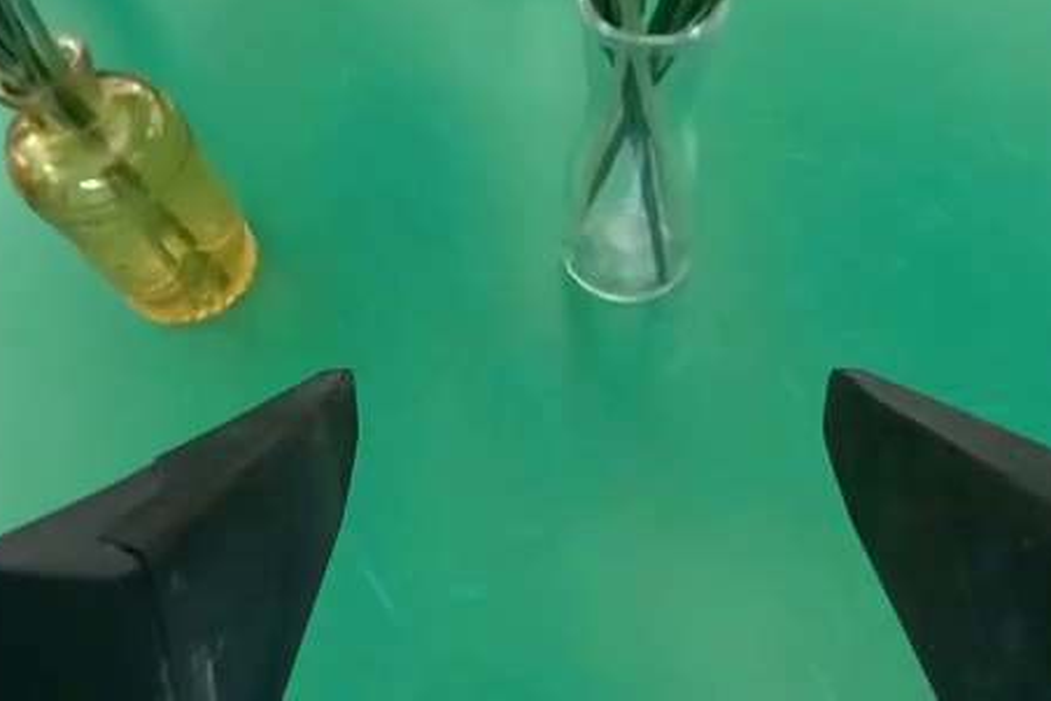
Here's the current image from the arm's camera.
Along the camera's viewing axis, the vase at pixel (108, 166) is 0.28 meters out.
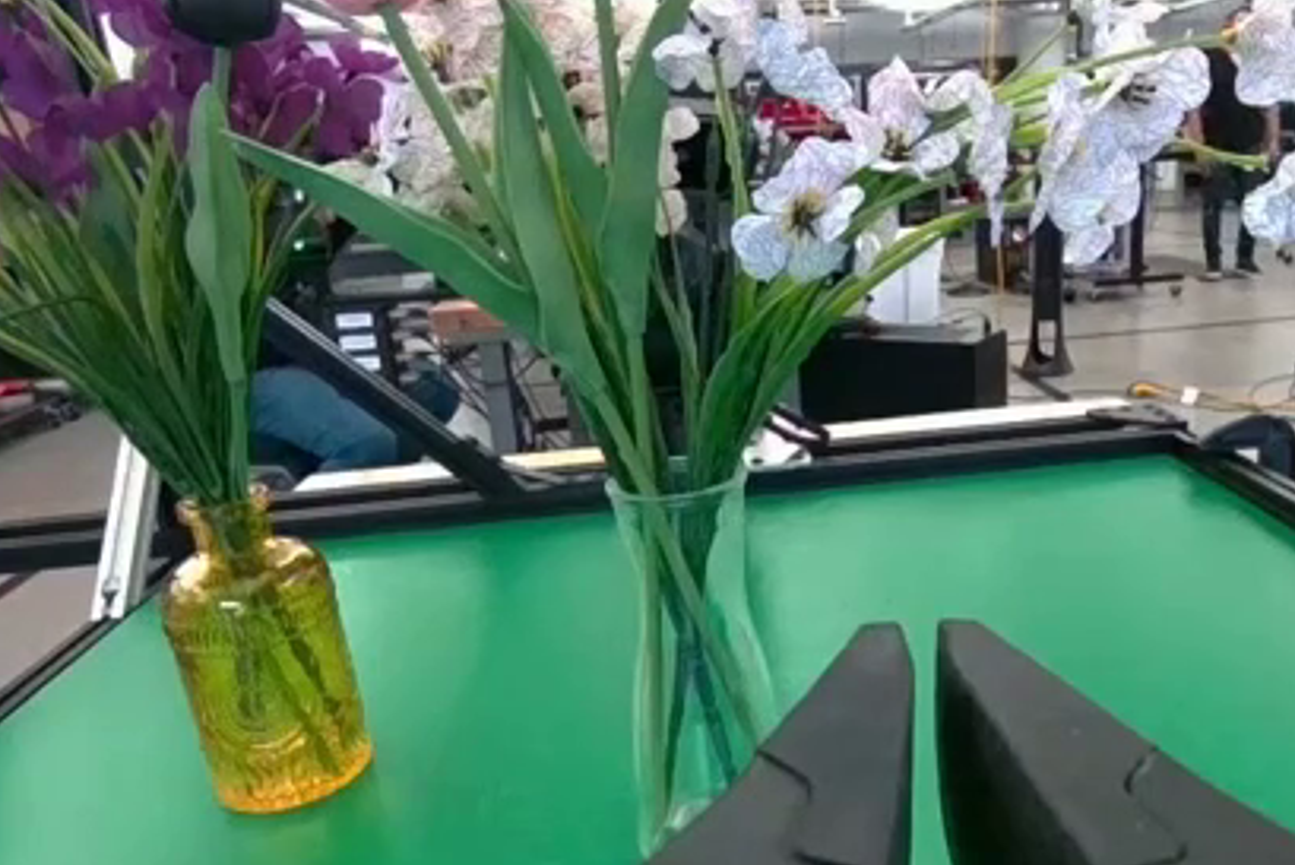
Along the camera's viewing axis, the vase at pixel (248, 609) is 0.41 meters out.
